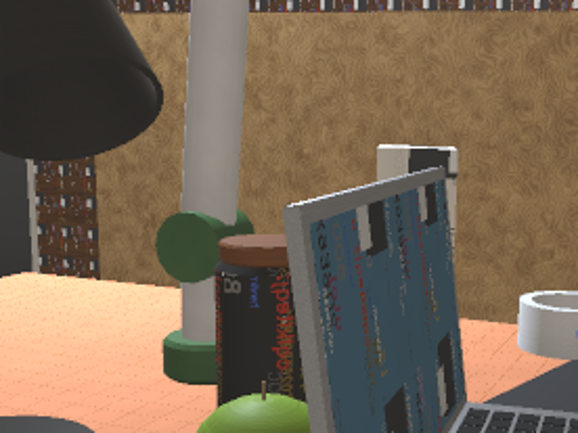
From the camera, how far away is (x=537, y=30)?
43.07 inches

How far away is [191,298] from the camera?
30.32 inches

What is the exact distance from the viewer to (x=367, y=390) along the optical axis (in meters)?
0.442

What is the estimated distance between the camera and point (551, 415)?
0.634 metres

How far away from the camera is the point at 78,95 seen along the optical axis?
16.74 inches

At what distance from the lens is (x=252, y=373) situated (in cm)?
65.1
